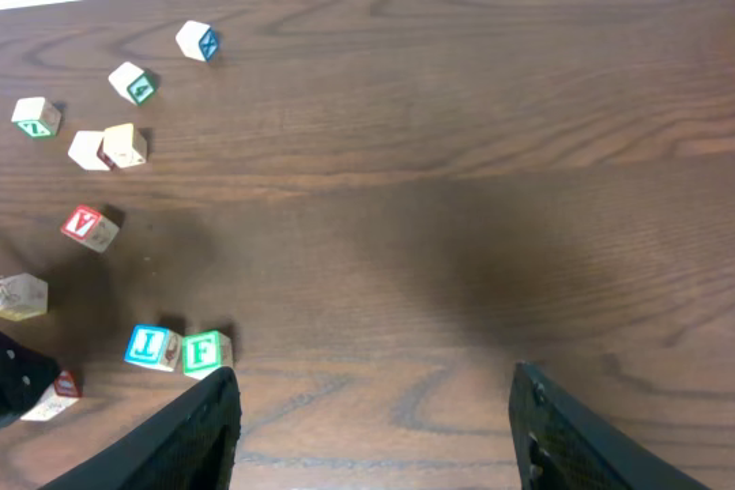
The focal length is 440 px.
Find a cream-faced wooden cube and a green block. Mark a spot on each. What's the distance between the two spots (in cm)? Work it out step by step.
Cream-faced wooden cube: at (18, 304), depth ≈ 37.9 cm
Green block: at (208, 355), depth ≈ 34.8 cm
Difference across the image ≈ 18.1 cm
Depth difference = 37.9 − 34.8 = 3.1 cm
Straight-line distance = √(difference across the image² + depth difference²) = √(18.1² + 3.1²) = 18.4 cm
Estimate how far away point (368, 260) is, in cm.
40.4
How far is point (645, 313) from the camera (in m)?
0.366
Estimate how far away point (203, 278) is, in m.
0.409
